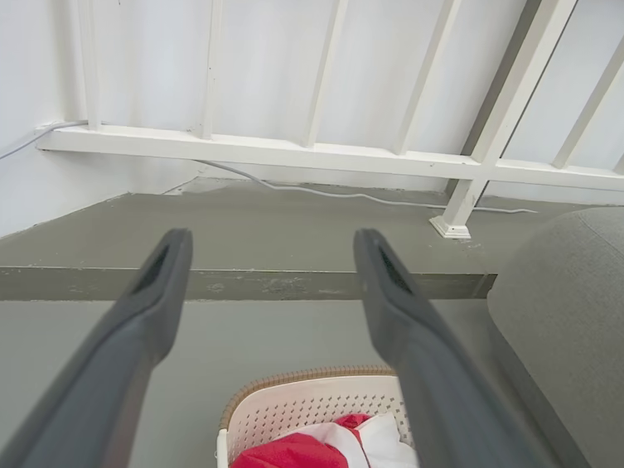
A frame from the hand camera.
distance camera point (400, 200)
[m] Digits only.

1.073

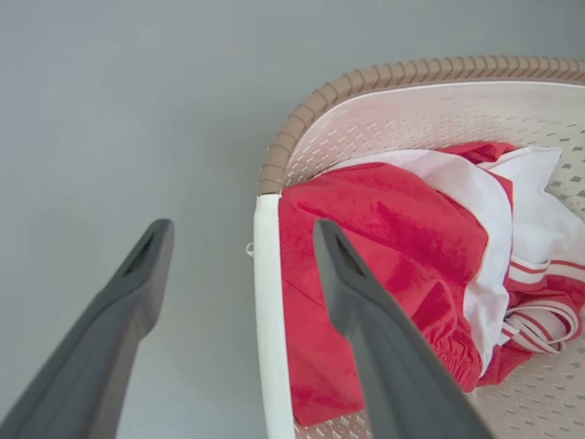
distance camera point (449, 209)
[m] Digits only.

0.229

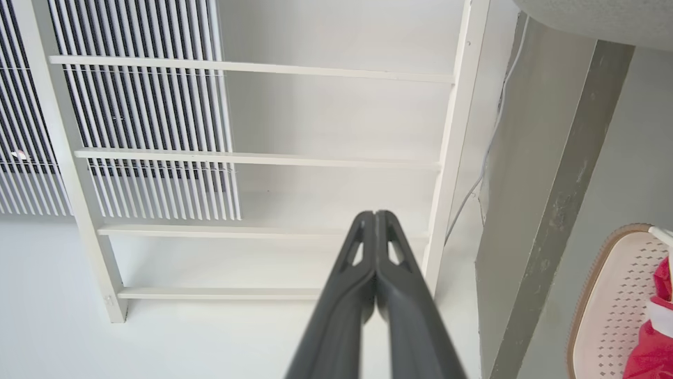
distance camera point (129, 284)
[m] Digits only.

0.980

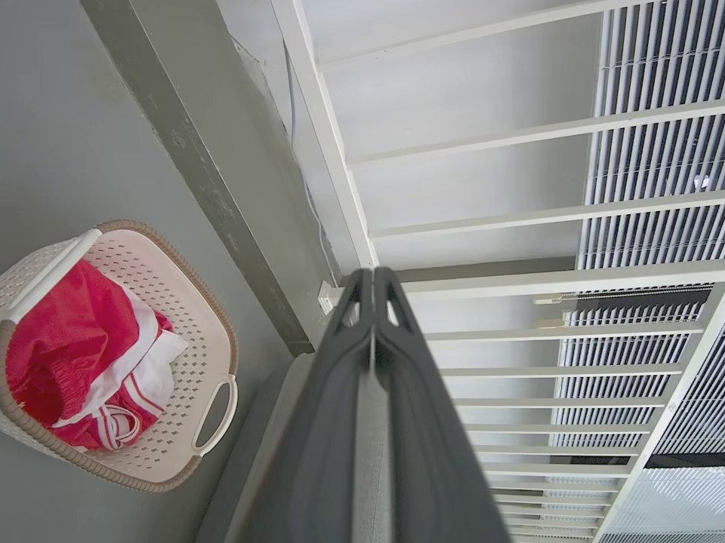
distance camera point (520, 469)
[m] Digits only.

1.401

